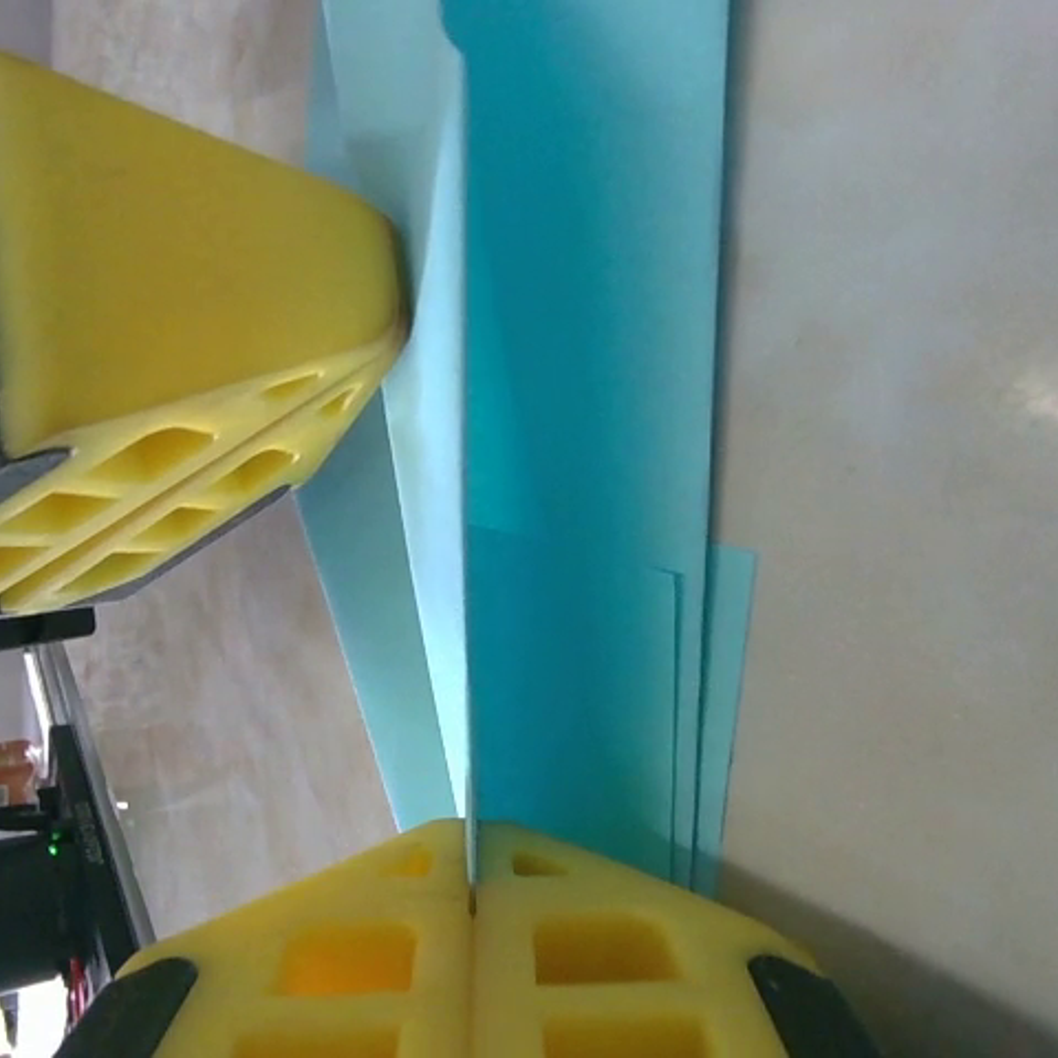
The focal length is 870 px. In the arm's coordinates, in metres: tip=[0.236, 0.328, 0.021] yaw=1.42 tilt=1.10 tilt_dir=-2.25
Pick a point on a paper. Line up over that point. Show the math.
Paper: pixel (596, 331)
Spot straight below the gripper: (566, 844)
Gap right in the picture ~ 0.012 m
Gap up in the picture ~ 0.056 m
Picture right, in the arm's axes = (cos(yaw), sin(yaw)) = (cos(1.42), sin(1.42)) = (0.150, 0.989)
Picture up, in the arm's axes = (-sin(yaw), cos(yaw)) = (-0.989, 0.150)
Move = gap right * picture right + gap up * picture up = 0.012 * (0.150, 0.989) + 0.056 * (-0.989, 0.150) = (-0.054, 0.020) m
New position = tip + move = (0.236, 0.328) + (-0.054, 0.020) = (0.182, 0.348) m
Length of the move = sqrt((-0.054)**2 + 0.020**2) = 0.058 m
Lined up before the move (within 0.02 m)? 0.058 >= 0.02, so no
